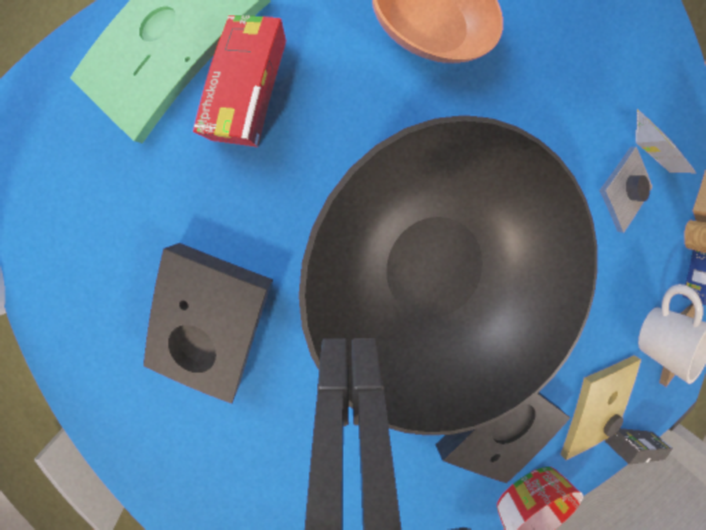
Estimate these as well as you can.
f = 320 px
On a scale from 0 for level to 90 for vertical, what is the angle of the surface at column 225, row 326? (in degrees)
0°
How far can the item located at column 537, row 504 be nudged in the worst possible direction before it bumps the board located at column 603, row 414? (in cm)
1.9 cm
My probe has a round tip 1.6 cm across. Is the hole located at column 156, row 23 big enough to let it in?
Yes
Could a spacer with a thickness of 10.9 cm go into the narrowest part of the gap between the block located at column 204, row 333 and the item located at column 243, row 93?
No
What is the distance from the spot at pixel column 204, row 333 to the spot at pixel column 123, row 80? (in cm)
20.0 cm
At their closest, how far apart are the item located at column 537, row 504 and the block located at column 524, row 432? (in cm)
4.9 cm
